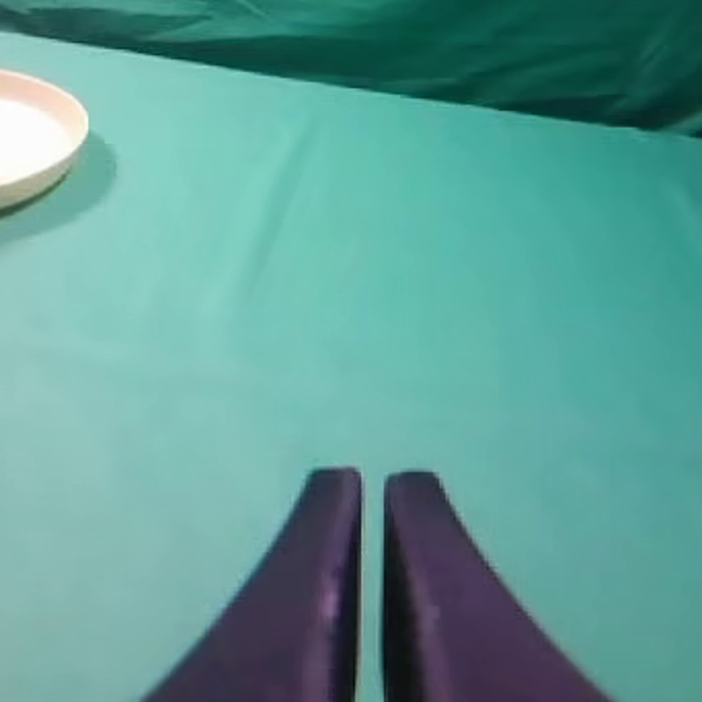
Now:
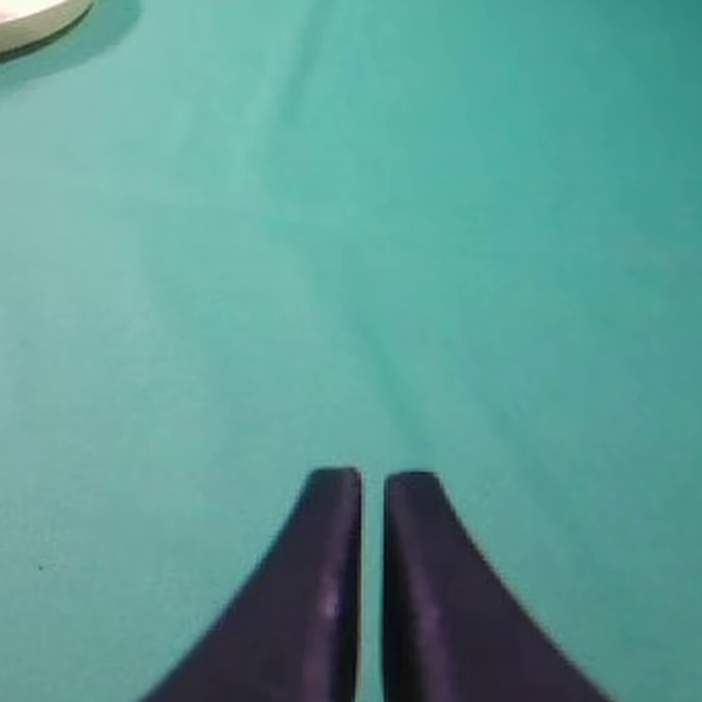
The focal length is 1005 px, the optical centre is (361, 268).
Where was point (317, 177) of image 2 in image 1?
[277, 346]
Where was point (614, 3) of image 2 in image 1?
[562, 177]
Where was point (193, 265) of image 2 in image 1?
[155, 434]
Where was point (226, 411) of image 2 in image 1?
[179, 587]
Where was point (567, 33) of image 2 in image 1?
[517, 206]
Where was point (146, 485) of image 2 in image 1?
[98, 664]
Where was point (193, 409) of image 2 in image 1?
[147, 585]
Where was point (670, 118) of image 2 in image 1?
[610, 293]
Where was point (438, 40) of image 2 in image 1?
[397, 209]
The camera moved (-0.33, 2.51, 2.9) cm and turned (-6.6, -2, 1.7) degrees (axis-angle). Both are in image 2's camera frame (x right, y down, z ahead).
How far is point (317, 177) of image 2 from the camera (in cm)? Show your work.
Match in image 1: (277, 346)
Lens distortion: small
Corrected for the turn = (277, 346) rotated by (6.6, 2, -1.7) degrees = (313, 232)
Shift in y = 232 - 177 = 55 px
Pixels from centre = 232 - 268 = -36 px
Depth = (focal length * move down - pixels from centre * move ahead) / shift = (1005 * 2.51 - (-36) * 2.9) / 55 = (2522.55 - (-104.4)) / 55 = 2626.95 / 55 = 47.8 cm
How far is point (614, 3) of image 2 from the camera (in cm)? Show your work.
Match in image 1: (562, 177)
Lens distortion: small
Corrected for the turn = (562, 177) rotated by (6.6, 2, -1.7) degrees = (598, 51)
Shift in y = 51 - 3 = 48 px
Pixels from centre = 51 - 268 = -217 px
Depth = (focal length * move down - pixels from centre * move ahead) / shift = (1005 * 2.51 - (-217) * 2.9) / 48 = (2522.55 - (-629.3)) / 48 = 3151.85 / 48 = 65.7 cm
